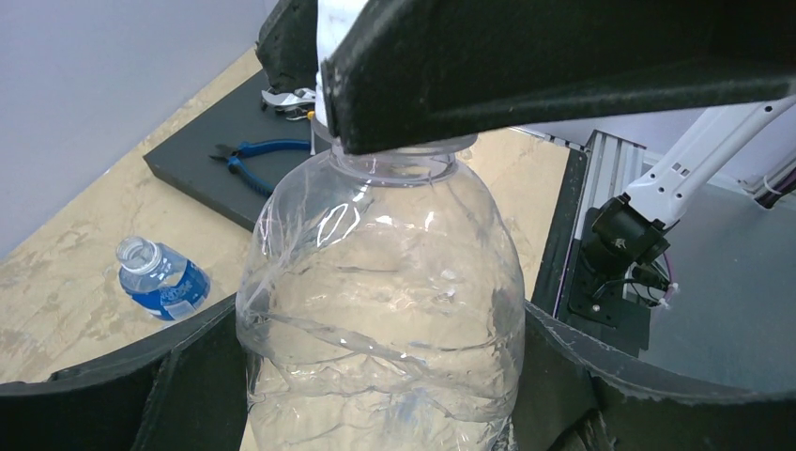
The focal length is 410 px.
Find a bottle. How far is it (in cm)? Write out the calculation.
Position in the image: (164, 282)
Edges: (140, 304), (175, 252)
Size in pixels = √((175 − 140)² + (304 − 252)²) = 63 px
True size ≈ 6.4 cm
Distance from the camera = focal length × true size / size in pixels = 410 × 6.4 / 63 = 41.7 cm
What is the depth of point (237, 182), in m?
0.605
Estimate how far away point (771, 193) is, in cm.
68.6
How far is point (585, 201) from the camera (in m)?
0.683
